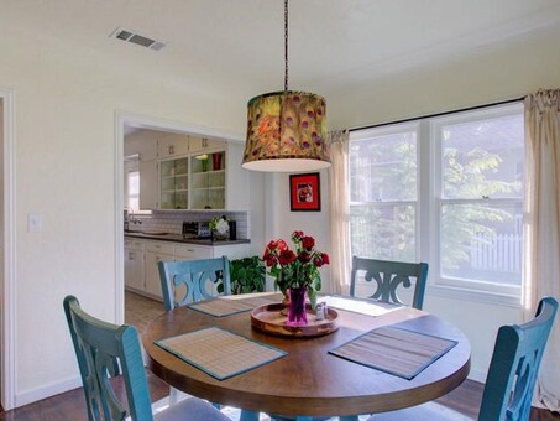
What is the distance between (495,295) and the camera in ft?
9.35

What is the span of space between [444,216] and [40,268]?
3.03 m

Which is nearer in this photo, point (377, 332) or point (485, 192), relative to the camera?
point (377, 332)

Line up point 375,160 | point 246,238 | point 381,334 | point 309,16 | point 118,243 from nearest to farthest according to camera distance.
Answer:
1. point 381,334
2. point 309,16
3. point 118,243
4. point 375,160
5. point 246,238

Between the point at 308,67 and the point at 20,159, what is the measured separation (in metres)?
2.22

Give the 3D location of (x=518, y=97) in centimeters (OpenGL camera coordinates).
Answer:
(160, 77, -271)

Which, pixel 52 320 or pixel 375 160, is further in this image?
pixel 375 160

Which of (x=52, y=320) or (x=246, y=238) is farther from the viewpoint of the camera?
(x=246, y=238)

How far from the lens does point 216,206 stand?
487 cm

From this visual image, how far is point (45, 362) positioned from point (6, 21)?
2.19m

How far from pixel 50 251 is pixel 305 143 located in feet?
6.62

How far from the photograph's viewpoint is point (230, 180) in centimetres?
463

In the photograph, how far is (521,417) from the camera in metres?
1.25

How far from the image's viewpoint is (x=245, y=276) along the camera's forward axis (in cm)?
420

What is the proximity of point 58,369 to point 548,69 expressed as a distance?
3.88 m

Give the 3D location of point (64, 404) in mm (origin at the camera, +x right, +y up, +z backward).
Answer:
(-1437, -1288, -2439)

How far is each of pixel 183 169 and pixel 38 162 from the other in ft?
9.31

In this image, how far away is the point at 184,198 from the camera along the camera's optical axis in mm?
5260

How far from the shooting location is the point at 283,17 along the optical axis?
7.44ft

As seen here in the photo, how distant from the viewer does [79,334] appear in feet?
3.54

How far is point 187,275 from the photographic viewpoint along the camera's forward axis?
2.30 meters

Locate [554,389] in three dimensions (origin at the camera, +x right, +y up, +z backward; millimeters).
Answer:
(1694, -1110, -2509)

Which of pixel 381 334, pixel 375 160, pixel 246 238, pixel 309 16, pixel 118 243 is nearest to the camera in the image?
pixel 381 334
